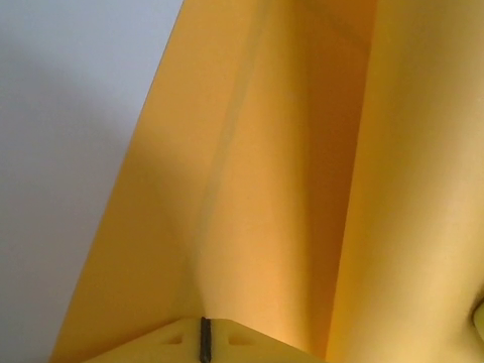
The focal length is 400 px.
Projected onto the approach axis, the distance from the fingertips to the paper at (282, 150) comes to 3 cm.
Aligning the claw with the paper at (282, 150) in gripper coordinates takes 2 cm to the right and 4 cm up.
